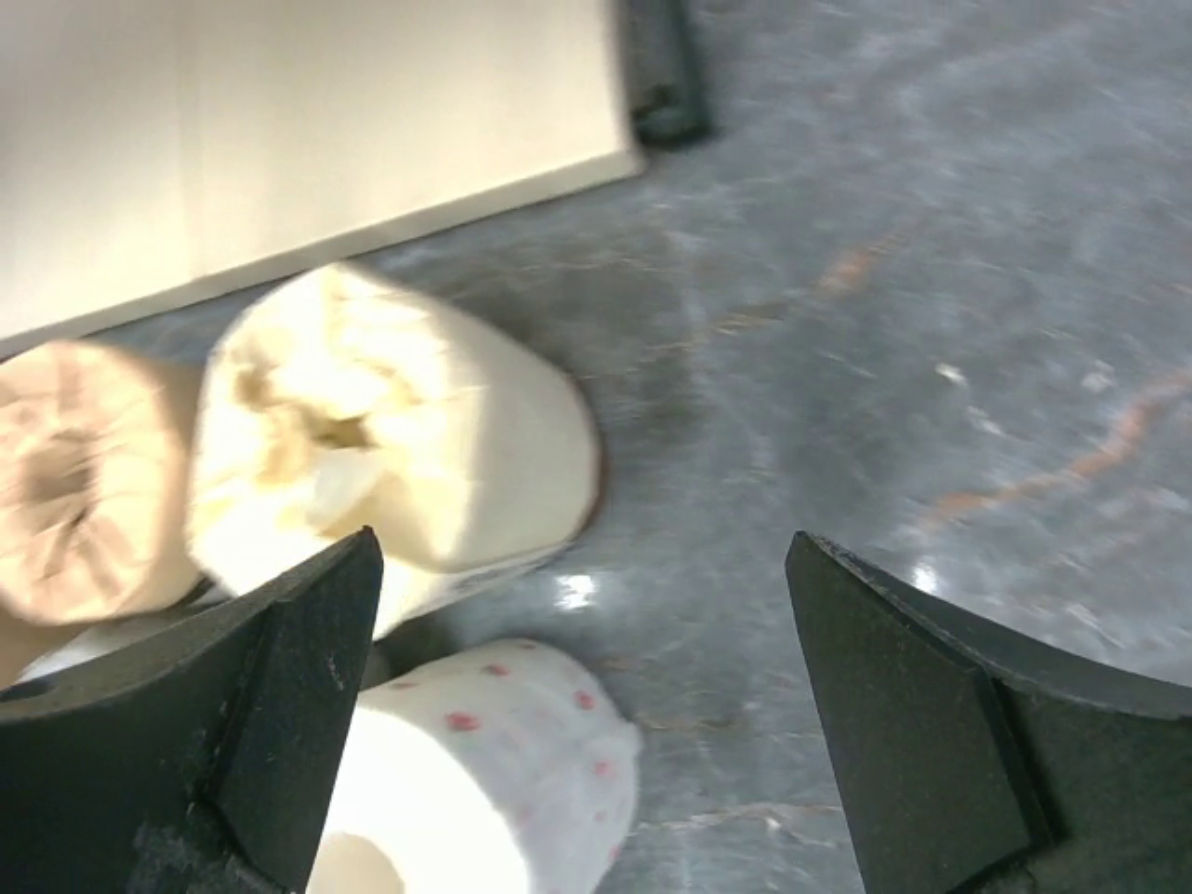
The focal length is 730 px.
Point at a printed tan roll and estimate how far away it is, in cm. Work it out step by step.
Location: (97, 419)
Edge pixels: (100, 345), (100, 619)
Span in the image = 619 − 345 = 274 px
Real span ≈ 10.0 cm
Distance = focal length × real span ÷ span in the image = 730 × 10.0 ÷ 274 = 26.6 cm
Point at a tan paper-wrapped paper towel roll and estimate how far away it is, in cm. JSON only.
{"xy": [362, 401], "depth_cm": 21.9}
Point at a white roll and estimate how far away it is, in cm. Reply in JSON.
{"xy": [487, 781], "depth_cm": 20.8}
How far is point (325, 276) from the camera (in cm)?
23.2
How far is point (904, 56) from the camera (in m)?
0.28
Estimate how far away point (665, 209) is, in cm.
31.3
